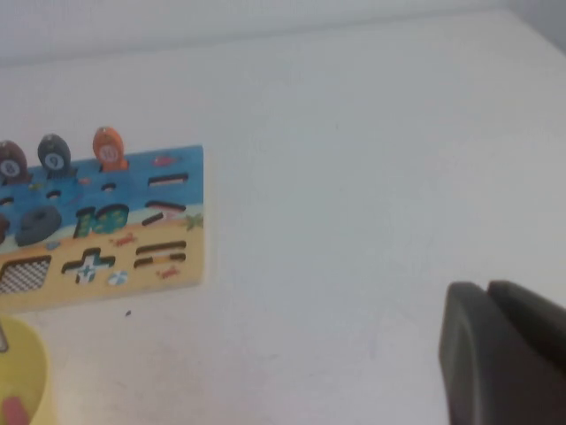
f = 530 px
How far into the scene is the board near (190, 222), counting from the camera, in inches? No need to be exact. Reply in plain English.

In this image, the depth of the board near (190, 222) is roughly 16 inches.

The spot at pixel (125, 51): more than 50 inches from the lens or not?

No.

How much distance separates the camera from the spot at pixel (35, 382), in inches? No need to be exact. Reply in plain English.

The range from the camera to the spot at pixel (35, 382) is 11 inches.

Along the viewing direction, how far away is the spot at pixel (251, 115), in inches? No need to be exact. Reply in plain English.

The distance between the lens and the spot at pixel (251, 115) is 22 inches.

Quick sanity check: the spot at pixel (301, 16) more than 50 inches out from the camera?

No.

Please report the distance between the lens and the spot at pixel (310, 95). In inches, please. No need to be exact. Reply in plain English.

In camera coordinates, the spot at pixel (310, 95) has a depth of 22 inches.

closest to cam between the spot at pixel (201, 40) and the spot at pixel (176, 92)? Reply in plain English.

Of the spot at pixel (201, 40) and the spot at pixel (176, 92), the camera is closer to the spot at pixel (176, 92).

